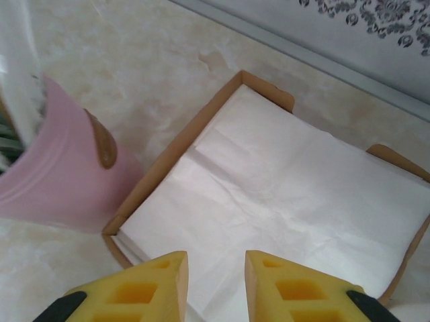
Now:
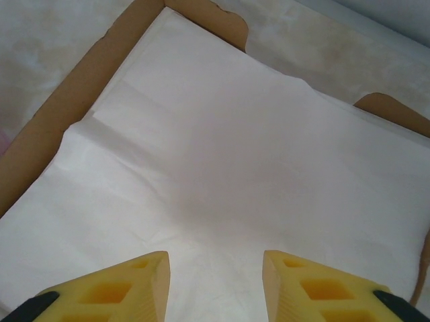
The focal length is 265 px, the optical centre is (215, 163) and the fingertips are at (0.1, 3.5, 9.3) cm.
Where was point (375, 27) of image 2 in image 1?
[394, 95]
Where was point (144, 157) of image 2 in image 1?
[225, 175]
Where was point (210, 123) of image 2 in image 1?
[267, 158]
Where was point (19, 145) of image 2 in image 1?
[158, 162]
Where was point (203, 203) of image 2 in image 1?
[260, 205]
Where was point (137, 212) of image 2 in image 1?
[219, 207]
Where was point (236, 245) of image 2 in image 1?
[279, 233]
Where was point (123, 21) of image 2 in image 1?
[219, 94]
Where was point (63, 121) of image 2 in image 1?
[178, 150]
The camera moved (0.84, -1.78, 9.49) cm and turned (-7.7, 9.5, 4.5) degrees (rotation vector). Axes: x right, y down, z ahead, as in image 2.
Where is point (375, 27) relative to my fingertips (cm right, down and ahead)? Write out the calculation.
In image 1: (394, 95)
Lens distortion: small
Corrected for the turn = (394, 95) rotated by (7.7, -9.5, -4.5) degrees = (336, 52)
Parallax in x = 336 − 375 = -39 px
Pixels from centre = 336 − 215 = 121 px
Depth = (focal length × move right − pixels from centre × move ahead) ÷ parallax = (265 × 0.84 − 121 × 9.49) ÷ (-39) = (222.6 − 1148.29) ÷ (-39) = -925.69 ÷ (-39) = 23.7 cm
Right of the camera ≈ 14.5 cm
Down from the camera ≈ -12.3 cm
From the fingertips = (right, down, depth) − fingertips = (14.5, -12.3, 23.7) − (0.1, 3.5, 9.3) = (14.4, -15.8, 14.4) cm
Would closing now pinch that exact spot? no
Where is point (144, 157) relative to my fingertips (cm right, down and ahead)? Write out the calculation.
In image 1: (225, 175)
Lens distortion: small
Corrected for the turn = (225, 175) rotated by (7.7, -9.5, -4.5) degrees = (180, 140)
Parallax in x = 180 − 144 = 36 px
Pixels from centre = 180 − 215 = -35 px
Depth = (focal length × move right − pixels from centre × move ahead) ÷ parallax = (265 × 0.84 − (-35) × 9.49) ÷ 36 = (222.6 − (-332.15)) ÷ 36 = 554.75 ÷ 36 = 15.4 cm
Right of the camera = (x − centre x) × depth ÷ focal length = (144 − 215) × 15.4 ÷ 265 = -4.1 cm
Down from the camera = (y − centre y) × depth ÷ focal length = (157 − 163) × 15.4 ÷ 265 = -0.3 cm
From the fingertips = (right, down, depth) − fingertips = (-4.1, -0.3, 15.4) − (0.1, 3.5, 9.3) = (-4.2, -3.8, 6.1) cm
Would closing now pinch that exact spot? no
